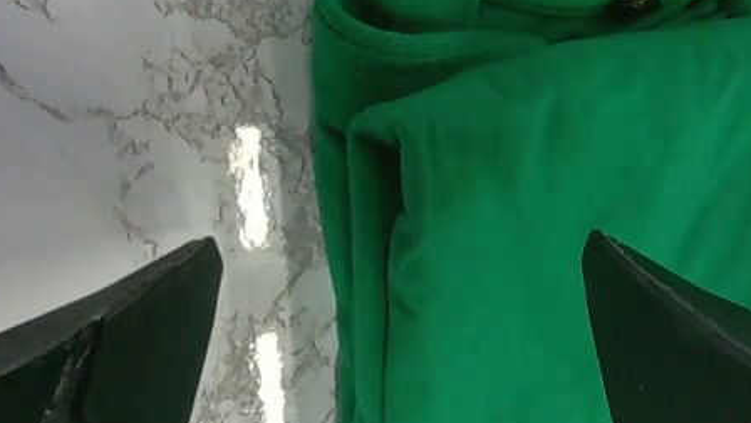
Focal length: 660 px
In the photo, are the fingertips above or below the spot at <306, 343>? In the photo, the fingertips are above the spot at <306, 343>.
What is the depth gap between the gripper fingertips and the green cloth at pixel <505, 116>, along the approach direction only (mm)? Something like 22 mm.
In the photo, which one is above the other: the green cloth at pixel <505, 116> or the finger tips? The green cloth at pixel <505, 116> appears above the finger tips in the photo.
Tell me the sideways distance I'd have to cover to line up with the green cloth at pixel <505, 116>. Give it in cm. Estimate: 2.4 cm right.
